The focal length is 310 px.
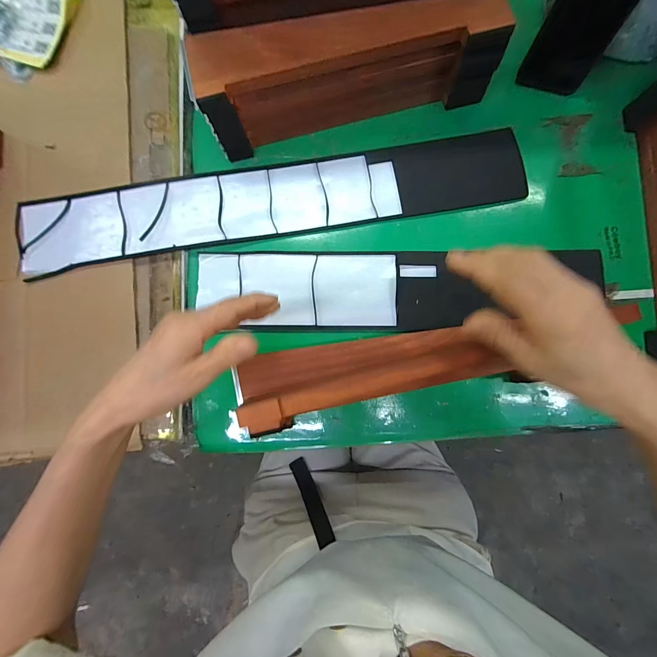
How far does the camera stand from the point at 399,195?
39.9cm

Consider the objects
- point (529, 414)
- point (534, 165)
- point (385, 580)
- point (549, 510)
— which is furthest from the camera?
point (549, 510)

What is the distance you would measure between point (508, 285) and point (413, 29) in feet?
1.070

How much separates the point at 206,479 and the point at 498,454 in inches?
37.73

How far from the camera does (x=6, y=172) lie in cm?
41.3

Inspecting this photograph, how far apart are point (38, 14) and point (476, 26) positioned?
0.570m

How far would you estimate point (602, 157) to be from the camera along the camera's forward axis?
394 mm

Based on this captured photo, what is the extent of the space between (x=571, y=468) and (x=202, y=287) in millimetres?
1173

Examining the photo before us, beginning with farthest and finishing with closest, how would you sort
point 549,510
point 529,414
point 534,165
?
point 549,510 → point 534,165 → point 529,414

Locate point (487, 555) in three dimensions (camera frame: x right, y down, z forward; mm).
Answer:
(205, 294, 400)

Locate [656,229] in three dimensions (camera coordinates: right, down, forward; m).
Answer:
(0.397, -0.120, 0.376)

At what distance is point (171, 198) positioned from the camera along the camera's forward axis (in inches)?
15.65

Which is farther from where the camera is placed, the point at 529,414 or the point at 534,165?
the point at 534,165

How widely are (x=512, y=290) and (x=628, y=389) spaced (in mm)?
88

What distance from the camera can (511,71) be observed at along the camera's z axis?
1.433 feet

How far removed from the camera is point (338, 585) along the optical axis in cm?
22.8

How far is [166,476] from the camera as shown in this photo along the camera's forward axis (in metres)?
1.074

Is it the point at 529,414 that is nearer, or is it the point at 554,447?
the point at 529,414

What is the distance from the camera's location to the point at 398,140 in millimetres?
415

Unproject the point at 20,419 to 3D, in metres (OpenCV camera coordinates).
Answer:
(-0.380, 0.113, 0.384)

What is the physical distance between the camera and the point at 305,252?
1.301ft

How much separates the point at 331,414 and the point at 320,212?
0.833 feet

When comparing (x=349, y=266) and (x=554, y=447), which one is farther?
(x=554, y=447)
